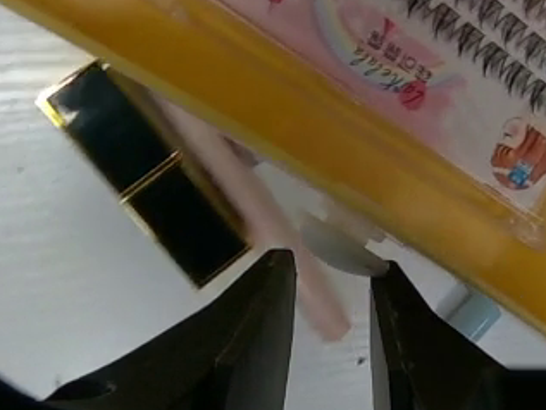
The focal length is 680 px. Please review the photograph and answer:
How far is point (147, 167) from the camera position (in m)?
0.209

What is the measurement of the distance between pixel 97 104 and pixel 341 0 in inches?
3.24

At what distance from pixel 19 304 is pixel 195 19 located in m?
0.117

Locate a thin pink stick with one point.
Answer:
(321, 300)

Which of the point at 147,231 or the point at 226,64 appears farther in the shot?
the point at 147,231

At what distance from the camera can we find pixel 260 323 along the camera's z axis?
111 millimetres

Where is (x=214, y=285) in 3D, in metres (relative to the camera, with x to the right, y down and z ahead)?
(-0.019, 0.027, 0.236)

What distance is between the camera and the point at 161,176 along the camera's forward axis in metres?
0.210

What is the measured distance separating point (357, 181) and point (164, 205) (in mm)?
68

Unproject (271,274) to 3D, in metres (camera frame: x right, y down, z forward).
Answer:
(0.000, 0.013, 0.132)

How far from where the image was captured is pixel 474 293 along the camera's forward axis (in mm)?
255

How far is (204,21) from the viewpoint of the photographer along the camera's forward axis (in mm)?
162

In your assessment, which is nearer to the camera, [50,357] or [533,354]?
[50,357]

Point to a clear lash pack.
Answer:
[405, 16]

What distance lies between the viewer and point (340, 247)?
15.4 cm

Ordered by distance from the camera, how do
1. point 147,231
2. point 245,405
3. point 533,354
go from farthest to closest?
1. point 533,354
2. point 147,231
3. point 245,405

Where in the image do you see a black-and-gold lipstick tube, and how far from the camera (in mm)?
(140, 174), 209 mm

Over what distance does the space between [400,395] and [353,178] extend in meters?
0.097

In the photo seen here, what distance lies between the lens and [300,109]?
0.547 feet

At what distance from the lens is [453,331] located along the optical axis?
9.7 centimetres
